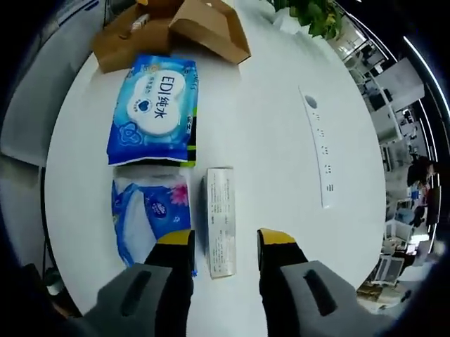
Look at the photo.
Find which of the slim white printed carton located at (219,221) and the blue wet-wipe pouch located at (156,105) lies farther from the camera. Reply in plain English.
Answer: Of the slim white printed carton located at (219,221) and the blue wet-wipe pouch located at (156,105), the one farther from the camera is the blue wet-wipe pouch.
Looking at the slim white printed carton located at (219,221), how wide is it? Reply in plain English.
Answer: The real-world width of the slim white printed carton located at (219,221) is close to 2.7 centimeters.
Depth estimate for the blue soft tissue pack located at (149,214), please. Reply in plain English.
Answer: In this image, the depth of the blue soft tissue pack located at (149,214) is roughly 12.2 centimeters.
